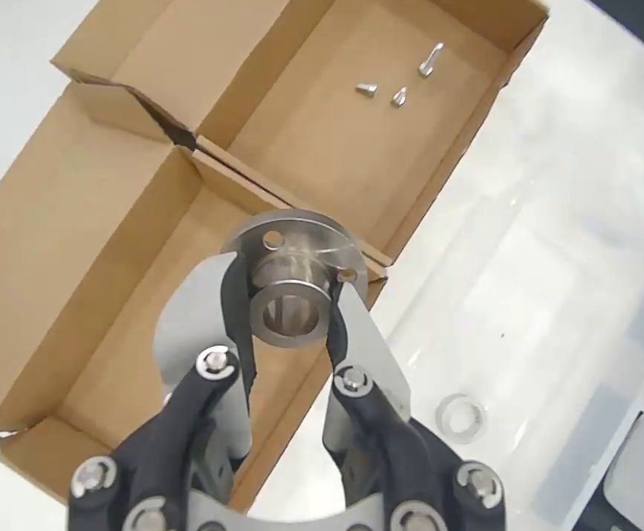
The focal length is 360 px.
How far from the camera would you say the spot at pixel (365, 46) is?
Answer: Depth: 16.5 in.
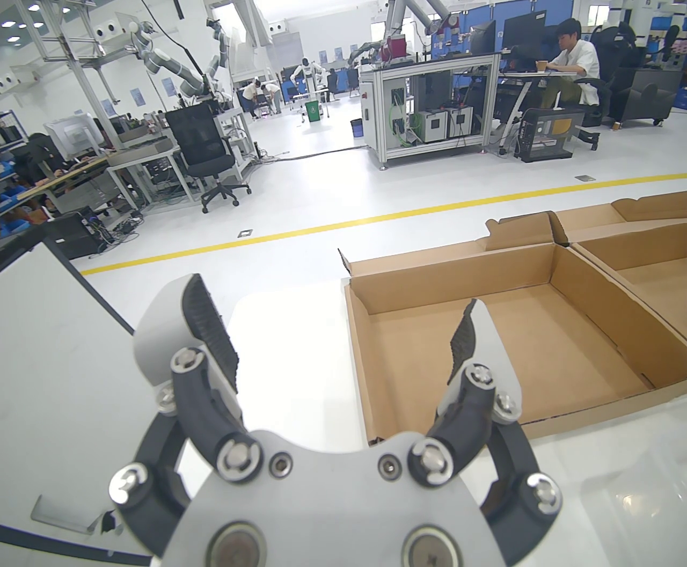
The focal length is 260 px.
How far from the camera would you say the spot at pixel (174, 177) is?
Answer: Depth: 138.2 in.
